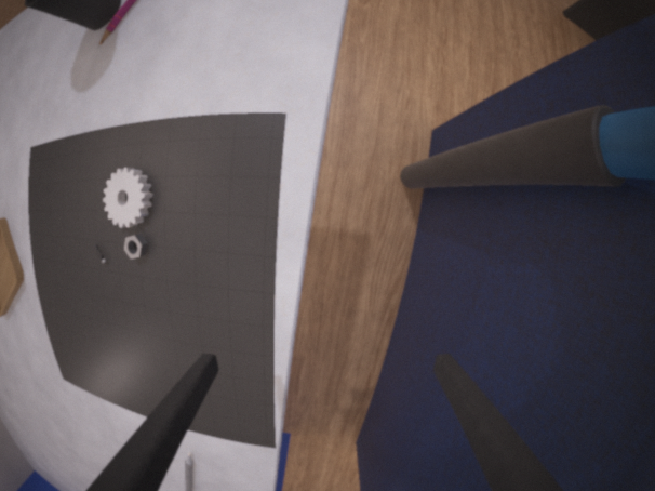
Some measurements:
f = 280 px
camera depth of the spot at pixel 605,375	17.8 centimeters
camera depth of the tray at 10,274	21.6 centimeters
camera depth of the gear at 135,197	19.0 centimeters
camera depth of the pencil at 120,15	16.0 centimeters
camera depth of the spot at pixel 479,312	50.9 centimeters
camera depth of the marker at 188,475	25.7 centimeters
